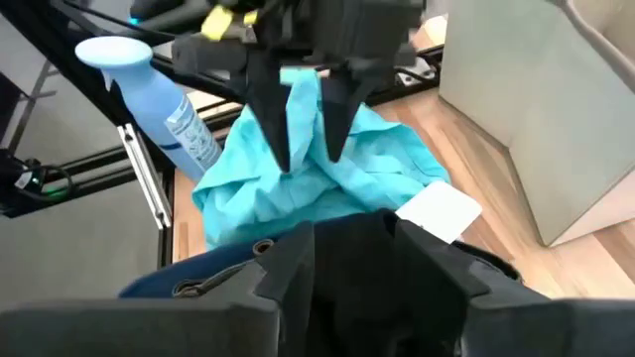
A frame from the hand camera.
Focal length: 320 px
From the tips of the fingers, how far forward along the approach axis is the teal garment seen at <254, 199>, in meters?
0.188 meters or so.
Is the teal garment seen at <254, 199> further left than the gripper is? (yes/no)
Yes.
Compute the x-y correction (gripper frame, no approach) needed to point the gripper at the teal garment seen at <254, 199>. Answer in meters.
It's 0.073 meters to the left and 0.072 meters down in the gripper's frame.
